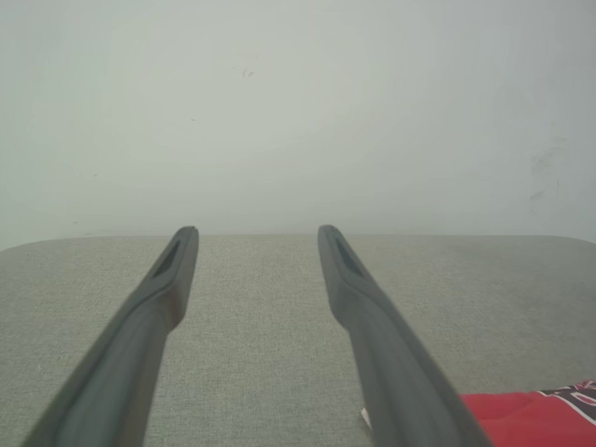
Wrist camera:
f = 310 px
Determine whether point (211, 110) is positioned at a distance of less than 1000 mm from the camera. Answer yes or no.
yes

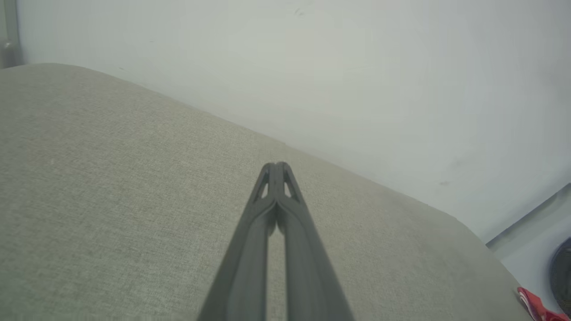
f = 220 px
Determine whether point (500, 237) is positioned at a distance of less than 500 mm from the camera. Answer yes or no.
no

